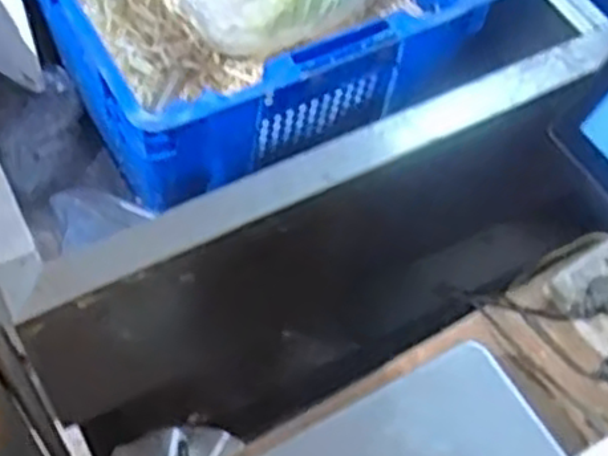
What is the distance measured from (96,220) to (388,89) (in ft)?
1.135

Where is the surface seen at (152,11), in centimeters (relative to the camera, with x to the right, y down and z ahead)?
(-18.7, -26.8, 106.1)

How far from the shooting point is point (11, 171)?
0.988 m

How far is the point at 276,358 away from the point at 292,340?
1.94 inches

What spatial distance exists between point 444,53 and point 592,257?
27.9 cm

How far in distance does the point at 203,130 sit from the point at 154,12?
323mm

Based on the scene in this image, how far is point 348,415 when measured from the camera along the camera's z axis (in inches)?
27.35

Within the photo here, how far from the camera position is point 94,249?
2.480 ft

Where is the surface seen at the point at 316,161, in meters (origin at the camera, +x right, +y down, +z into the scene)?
(0.011, -0.061, 0.802)

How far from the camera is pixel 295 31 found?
0.969 metres

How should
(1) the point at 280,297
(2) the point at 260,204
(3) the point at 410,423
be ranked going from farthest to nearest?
(1) the point at 280,297
(2) the point at 260,204
(3) the point at 410,423

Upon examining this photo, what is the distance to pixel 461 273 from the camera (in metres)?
1.618

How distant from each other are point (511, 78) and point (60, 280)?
0.471m

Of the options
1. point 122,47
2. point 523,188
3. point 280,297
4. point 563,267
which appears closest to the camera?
point 563,267

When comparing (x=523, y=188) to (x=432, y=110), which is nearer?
(x=432, y=110)

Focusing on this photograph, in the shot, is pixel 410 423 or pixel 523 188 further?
pixel 523 188

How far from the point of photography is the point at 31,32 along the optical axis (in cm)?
99.7

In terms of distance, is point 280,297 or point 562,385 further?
point 280,297

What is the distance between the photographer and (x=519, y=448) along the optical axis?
0.704 metres

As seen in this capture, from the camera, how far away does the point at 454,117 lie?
85.5 centimetres

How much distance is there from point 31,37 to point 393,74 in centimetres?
42.2

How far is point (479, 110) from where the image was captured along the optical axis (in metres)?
0.857

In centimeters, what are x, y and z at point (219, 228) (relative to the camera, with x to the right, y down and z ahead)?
(-7.3, 0.0, 75.4)
